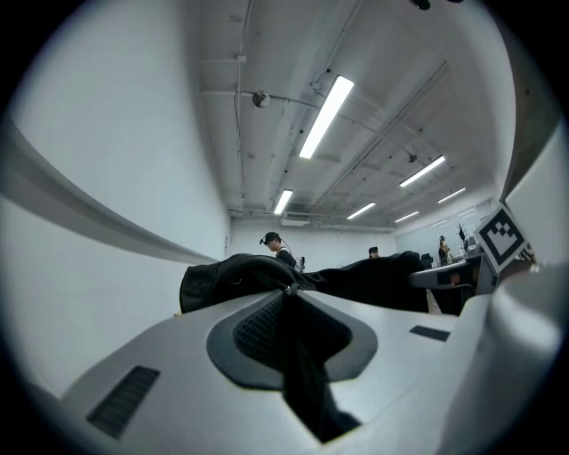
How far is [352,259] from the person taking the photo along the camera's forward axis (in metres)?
5.084

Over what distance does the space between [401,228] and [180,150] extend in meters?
8.149

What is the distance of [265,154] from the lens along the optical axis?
2.394m

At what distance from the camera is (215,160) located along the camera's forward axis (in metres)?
2.160

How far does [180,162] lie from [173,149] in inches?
6.37

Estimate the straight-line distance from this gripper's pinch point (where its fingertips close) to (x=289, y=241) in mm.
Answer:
4736

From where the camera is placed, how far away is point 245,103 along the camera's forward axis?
144.2cm

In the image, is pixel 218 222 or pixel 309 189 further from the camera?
pixel 309 189

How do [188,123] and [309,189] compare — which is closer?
[188,123]

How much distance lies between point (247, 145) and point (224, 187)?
3.892 ft

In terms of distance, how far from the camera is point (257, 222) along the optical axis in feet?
15.666

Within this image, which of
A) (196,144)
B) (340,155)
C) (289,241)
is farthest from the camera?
(289,241)

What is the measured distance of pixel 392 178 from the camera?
348.7cm

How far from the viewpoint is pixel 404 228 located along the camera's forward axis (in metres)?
5.235

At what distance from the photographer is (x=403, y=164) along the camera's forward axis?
290.3 cm

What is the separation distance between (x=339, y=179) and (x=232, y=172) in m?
2.608

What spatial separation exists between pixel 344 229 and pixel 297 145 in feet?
14.161

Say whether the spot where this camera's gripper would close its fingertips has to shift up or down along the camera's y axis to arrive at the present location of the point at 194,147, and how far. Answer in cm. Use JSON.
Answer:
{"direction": "up", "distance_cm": 97.7}

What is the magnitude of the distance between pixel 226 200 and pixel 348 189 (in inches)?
149.47

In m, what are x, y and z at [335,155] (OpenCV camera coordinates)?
(1.122, -1.558, 2.620)

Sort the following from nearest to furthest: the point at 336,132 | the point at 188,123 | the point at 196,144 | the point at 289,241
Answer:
the point at 188,123
the point at 196,144
the point at 336,132
the point at 289,241

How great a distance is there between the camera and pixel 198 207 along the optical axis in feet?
5.450

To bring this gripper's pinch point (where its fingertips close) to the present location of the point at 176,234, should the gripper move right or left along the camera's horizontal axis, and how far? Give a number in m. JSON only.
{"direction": "left", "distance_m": 1.051}

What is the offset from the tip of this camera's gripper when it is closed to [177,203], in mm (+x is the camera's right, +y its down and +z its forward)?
(-1039, -278, 977)

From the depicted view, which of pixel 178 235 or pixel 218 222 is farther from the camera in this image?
pixel 218 222

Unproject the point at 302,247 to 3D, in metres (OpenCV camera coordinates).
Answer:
(0.681, 0.782, 4.846)

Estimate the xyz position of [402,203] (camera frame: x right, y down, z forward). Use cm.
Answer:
(553.7, -109.1, 504.7)
